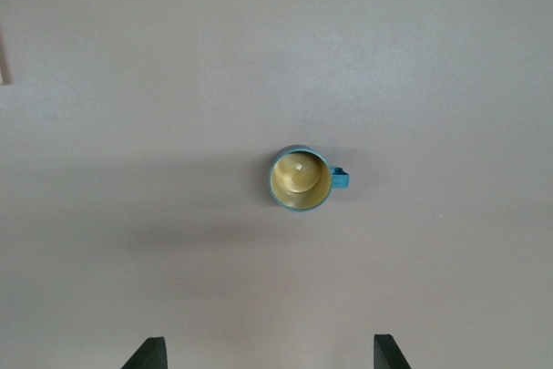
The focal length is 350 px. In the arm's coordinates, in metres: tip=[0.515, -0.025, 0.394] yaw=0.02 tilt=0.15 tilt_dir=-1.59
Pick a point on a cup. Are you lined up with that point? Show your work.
Cup: pixel (302, 178)
Spot straight below the gripper: (285, 186)
Offset right in the image ≈ 0.026 m
Offset up in the image ≈ 0.012 m
Image right, in the arm's axes = (cos(yaw), sin(yaw)) = (cos(0.02), sin(0.02)) = (1.000, 0.020)
Image up, in the arm's axes = (-sin(yaw), cos(yaw)) = (-0.020, 1.000)
Move = offset right × image right + offset up × image up = 0.026 × (1.000, 0.020) + 0.012 × (-0.020, 1.000) = (0.026, 0.013) m
Goal = tip + move = (0.515, -0.025) + (0.026, 0.013) = (0.541, -0.012) m
Length of the move = √(0.026² + 0.013²) = 0.029 m
Lined up (within 0.02 m)? 0.029 ≥ 0.02, so no
